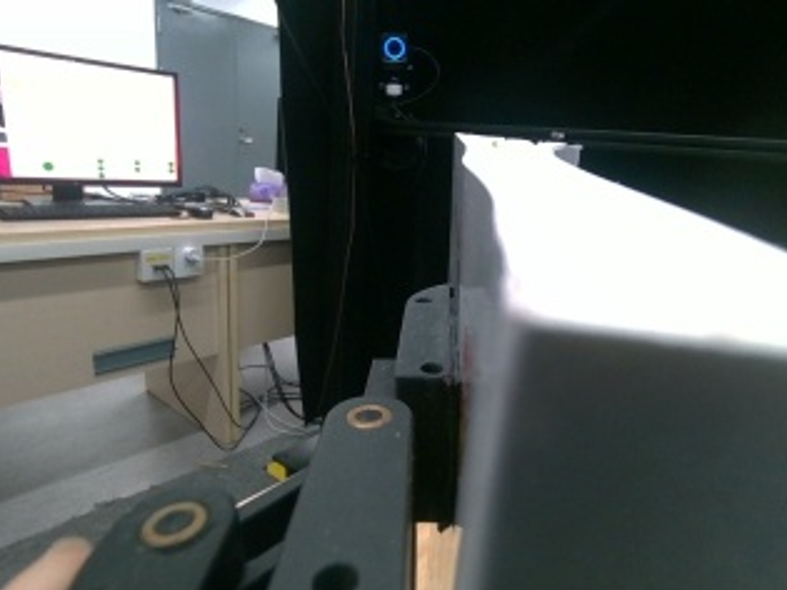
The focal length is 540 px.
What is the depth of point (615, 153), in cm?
115.1
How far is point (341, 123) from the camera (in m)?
1.469
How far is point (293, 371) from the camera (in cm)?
207.9
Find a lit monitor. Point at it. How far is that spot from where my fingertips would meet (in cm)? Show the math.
Where the fingertips would meet: at (492, 335), depth ≈ 11.4 cm
Lit monitor: at (41, 113), depth ≈ 149.5 cm
Forward = object depth - fingertip depth = 149.5 - 11.4 = 138.1 cm
Right of the fingertips ≈ -113.8 cm
Down from the fingertips ≈ -52.5 cm
Distance = √(forward² + right² + down²) = √(138.1² + (-113.8)² + (-52.5)²) = 186.5 cm
